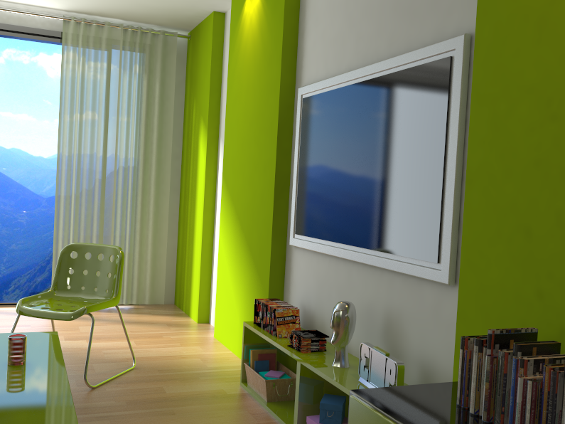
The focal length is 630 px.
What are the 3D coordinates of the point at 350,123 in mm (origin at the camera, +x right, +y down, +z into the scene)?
(336, -440, 3134)

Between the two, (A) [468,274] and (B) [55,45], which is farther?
(B) [55,45]

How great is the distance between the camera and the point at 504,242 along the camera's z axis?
2.00 m

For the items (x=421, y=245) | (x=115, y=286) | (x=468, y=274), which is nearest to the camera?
(x=468, y=274)

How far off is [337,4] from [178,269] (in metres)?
3.45

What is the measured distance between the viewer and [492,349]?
5.46 ft

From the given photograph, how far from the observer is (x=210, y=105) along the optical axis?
5313 millimetres

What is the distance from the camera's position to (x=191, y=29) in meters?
5.94

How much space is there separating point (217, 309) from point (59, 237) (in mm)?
1788

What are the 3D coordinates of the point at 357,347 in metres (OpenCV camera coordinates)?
(0.36, 0.65, 3.04)

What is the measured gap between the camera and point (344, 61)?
10.8ft

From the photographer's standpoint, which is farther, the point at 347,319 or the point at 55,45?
the point at 55,45

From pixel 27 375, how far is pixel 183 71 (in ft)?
13.4

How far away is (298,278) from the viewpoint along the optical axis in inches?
146

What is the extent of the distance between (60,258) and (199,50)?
2500 mm

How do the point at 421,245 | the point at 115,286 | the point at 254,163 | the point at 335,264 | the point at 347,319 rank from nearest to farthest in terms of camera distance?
the point at 421,245, the point at 347,319, the point at 335,264, the point at 115,286, the point at 254,163

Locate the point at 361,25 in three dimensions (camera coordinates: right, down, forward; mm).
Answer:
(392, -923, 3132)

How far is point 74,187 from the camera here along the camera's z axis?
565 centimetres

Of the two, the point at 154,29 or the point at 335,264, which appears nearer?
the point at 335,264

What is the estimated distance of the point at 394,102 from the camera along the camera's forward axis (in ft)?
9.07

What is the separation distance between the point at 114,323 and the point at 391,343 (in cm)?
309

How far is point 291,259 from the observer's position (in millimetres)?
3829

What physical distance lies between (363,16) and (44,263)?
983cm
